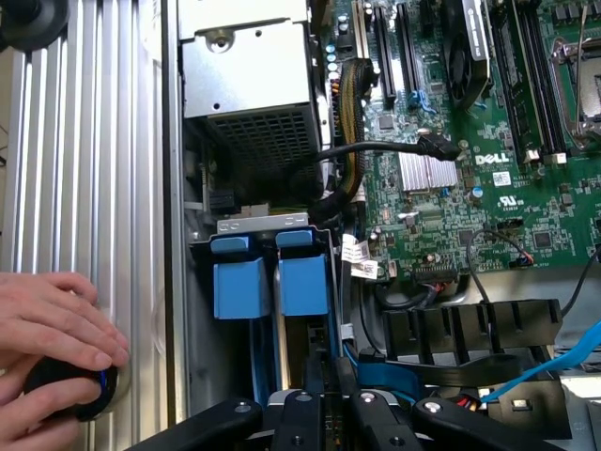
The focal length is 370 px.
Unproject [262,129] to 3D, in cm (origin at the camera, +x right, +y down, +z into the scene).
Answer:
(-2.0, -5.5, 20.0)

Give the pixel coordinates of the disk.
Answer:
[303,281]

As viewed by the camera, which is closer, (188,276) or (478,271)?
(188,276)

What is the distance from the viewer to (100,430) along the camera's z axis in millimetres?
331

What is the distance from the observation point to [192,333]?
170mm

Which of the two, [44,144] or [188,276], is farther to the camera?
[44,144]

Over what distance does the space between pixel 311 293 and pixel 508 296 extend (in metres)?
0.214

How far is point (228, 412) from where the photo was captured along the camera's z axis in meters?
0.100

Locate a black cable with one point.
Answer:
(393, 148)

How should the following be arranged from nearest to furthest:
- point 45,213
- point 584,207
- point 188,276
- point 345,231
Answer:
point 188,276 → point 345,231 → point 584,207 → point 45,213

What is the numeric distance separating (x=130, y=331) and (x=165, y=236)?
22.1 cm

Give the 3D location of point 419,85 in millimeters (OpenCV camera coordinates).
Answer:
(104, -127, 321)

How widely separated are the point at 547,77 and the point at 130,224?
400 mm

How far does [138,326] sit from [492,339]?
0.970 ft

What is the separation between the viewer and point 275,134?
20.8 centimetres

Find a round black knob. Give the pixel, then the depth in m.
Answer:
[108, 387], 0.312 m

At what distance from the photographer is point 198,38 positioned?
0.189 metres

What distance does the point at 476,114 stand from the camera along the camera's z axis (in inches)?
12.49

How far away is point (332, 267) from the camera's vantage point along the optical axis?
17.3cm

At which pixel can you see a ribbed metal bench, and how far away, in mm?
[85, 141], 384 mm

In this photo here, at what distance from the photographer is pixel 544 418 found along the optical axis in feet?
0.662
